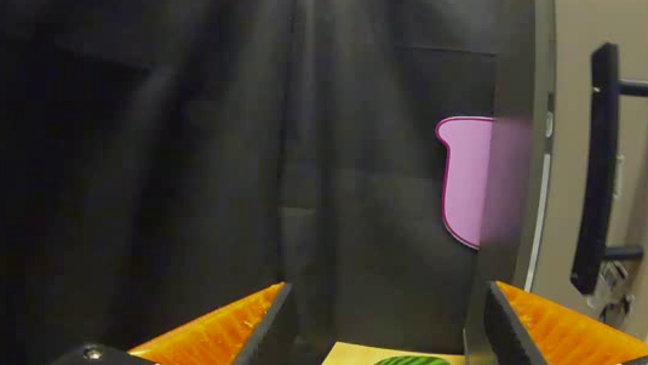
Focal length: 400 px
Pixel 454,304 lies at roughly 77.9 cm from the camera.
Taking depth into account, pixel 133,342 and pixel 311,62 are 64.2 cm apart.
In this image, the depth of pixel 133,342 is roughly 43.9 cm.
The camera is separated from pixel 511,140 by 46.0 cm.
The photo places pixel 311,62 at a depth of 73.1 cm.
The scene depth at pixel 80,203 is 35.7 cm.
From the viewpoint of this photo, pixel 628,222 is 18.0 cm away.
